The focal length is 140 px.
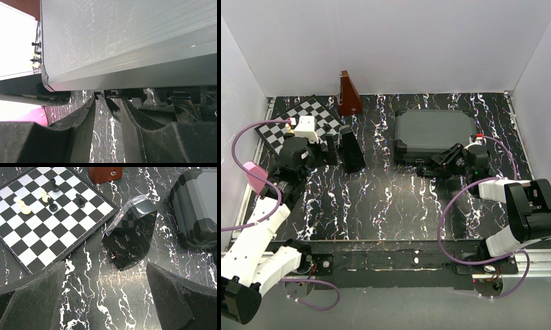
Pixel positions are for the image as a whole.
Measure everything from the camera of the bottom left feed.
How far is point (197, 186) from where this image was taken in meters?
0.360

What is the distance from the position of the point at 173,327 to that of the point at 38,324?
97 millimetres

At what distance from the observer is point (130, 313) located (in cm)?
34.5

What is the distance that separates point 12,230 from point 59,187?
0.623 feet

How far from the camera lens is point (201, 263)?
0.397 meters

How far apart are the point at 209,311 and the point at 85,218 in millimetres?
370

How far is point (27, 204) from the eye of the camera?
0.407 meters

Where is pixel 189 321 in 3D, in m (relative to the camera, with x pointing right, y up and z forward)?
(0.053, -0.048, 0.091)

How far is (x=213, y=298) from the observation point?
74 millimetres

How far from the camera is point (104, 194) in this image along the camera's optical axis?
0.458m

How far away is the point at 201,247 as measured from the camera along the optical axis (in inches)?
15.18

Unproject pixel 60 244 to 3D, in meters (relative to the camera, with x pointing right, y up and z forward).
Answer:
(-0.130, 0.011, 0.372)

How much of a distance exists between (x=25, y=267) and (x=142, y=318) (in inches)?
12.63

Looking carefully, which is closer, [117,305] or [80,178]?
[117,305]

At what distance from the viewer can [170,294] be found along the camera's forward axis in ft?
0.366

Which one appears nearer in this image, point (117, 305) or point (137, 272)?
point (117, 305)

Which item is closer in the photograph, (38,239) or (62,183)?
(38,239)

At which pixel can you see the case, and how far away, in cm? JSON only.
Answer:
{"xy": [202, 204], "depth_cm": 34.1}

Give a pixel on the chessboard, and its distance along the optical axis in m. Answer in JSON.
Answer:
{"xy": [42, 215], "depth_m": 0.397}
